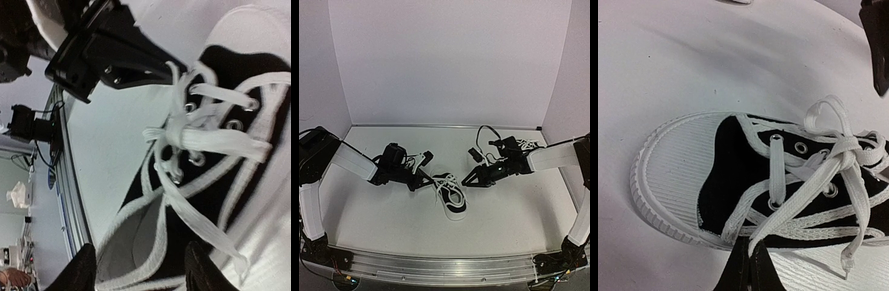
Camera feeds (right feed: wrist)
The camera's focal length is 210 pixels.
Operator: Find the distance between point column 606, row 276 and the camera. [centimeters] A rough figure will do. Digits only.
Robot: 10
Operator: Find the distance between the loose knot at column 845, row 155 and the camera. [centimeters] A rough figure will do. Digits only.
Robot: 9
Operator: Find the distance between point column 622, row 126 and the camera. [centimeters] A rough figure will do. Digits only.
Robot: 15
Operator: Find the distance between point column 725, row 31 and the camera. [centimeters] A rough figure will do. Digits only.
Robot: 25
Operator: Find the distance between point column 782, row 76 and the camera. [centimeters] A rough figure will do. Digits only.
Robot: 23
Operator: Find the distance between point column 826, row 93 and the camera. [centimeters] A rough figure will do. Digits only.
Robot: 23
